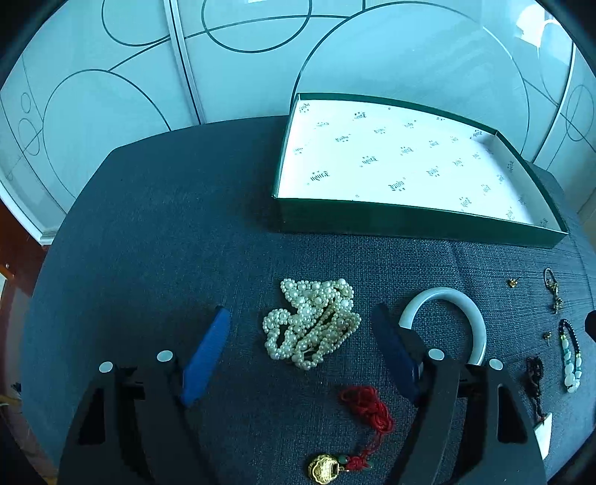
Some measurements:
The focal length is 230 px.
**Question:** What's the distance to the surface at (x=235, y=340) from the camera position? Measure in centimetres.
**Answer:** 12.7 cm.

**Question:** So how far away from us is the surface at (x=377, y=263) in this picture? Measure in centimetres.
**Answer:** 15.3 cm.

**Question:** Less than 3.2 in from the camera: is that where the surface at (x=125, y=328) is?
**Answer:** No.

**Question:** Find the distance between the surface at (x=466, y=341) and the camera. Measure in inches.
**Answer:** 4.6 in.

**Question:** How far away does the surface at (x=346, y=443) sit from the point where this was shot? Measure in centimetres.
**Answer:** 9.1 cm.

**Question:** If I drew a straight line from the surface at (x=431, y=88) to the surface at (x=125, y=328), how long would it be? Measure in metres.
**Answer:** 0.473 m.

